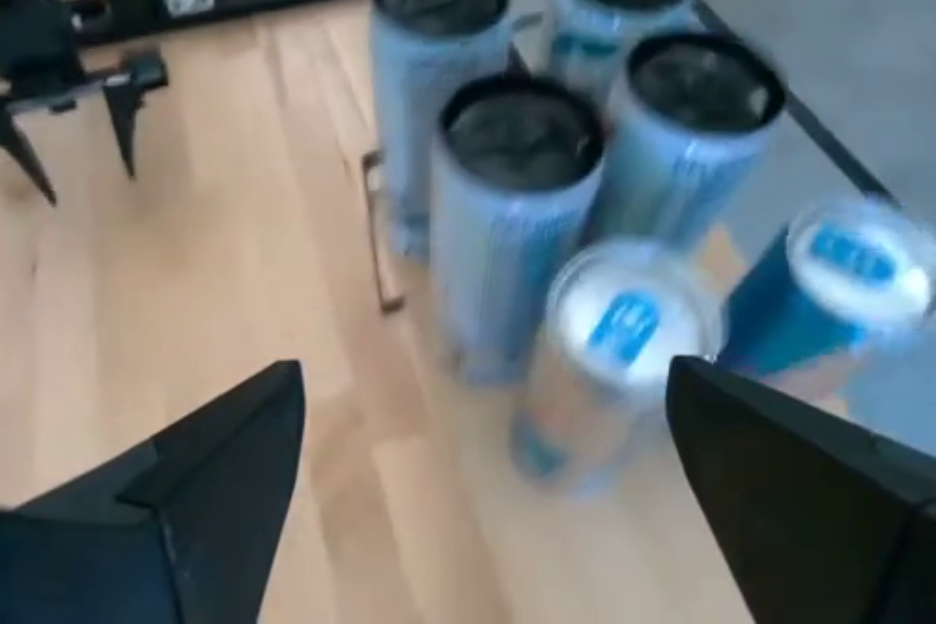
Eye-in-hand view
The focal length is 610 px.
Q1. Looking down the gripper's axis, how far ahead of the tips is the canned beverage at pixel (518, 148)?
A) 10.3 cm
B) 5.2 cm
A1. A)

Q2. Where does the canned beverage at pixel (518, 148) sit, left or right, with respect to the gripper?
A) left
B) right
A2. B)

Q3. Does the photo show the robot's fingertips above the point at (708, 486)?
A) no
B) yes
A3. B)

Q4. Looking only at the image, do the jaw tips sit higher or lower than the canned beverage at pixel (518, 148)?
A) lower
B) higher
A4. A)

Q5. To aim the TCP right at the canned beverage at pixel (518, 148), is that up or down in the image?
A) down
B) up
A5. B)

